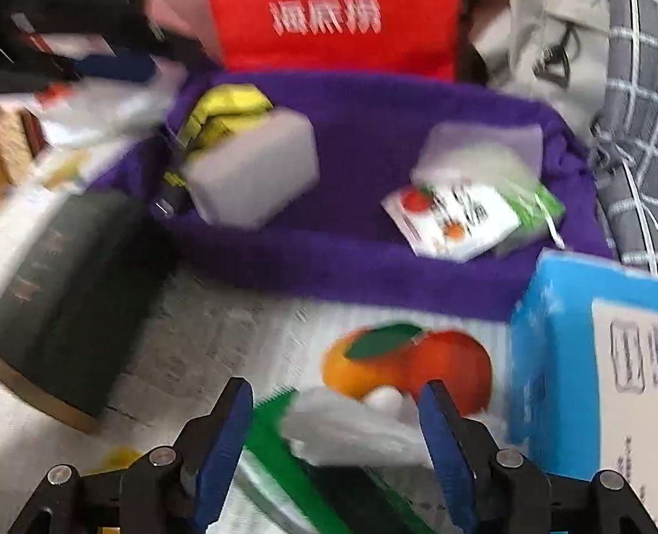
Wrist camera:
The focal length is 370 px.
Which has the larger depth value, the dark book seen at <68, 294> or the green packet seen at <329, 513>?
The dark book.
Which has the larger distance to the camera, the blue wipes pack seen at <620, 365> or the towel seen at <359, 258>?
The towel.
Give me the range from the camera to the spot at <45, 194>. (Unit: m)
0.303 metres.
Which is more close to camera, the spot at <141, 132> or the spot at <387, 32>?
The spot at <387, 32>.
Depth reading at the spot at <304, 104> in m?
0.305 metres.
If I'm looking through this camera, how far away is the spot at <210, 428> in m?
0.084 metres.
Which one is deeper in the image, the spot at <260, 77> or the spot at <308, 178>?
The spot at <260, 77>.
